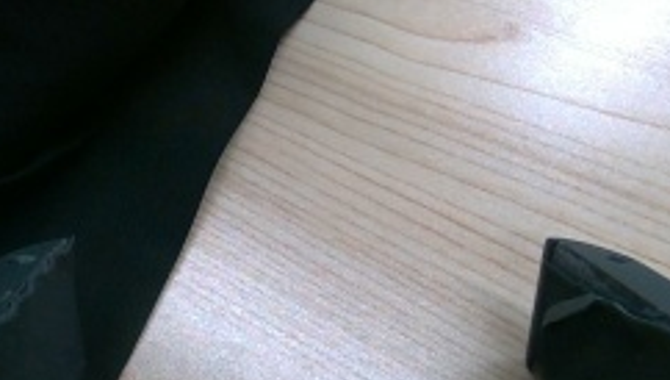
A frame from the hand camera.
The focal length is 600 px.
> Not the pixel distance, the real one: how far is the point at (x=114, y=309) from the point at (x=178, y=115)? A rough figure will do.
Roughly 47 millimetres
> The point at (x=76, y=106) and the point at (x=231, y=42): which one is nearer to the camera?
The point at (x=76, y=106)
> Tell me if the point at (x=114, y=309) is beyond 44 millimetres from the camera. Write 1 for yes and 0 for no.
1
> How far is the point at (x=510, y=378) to the point at (x=513, y=278)? A rough figure will do.
Roughly 20 millimetres
> quick q: the point at (x=178, y=115) farther from cam than the point at (x=510, y=378)? Write 1 for yes and 0 for no.
1
> What's the range from the camera to the point at (x=222, y=287)? A rough figure will do.
Roughly 114 millimetres
